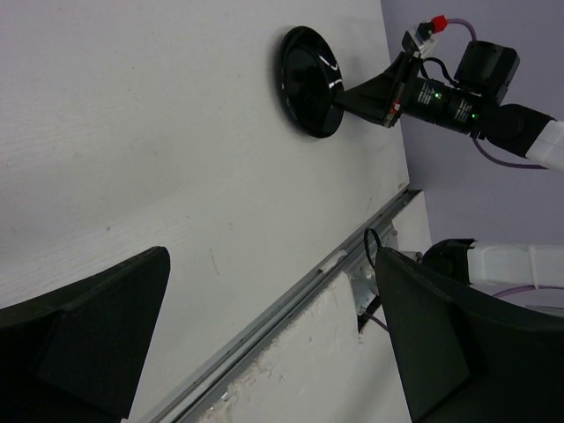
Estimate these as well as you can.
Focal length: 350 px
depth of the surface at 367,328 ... 0.599 m
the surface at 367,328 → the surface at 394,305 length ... 0.510 m
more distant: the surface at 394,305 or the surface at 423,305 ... the surface at 394,305
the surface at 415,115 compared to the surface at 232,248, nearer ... the surface at 232,248
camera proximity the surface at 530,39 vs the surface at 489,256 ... the surface at 489,256
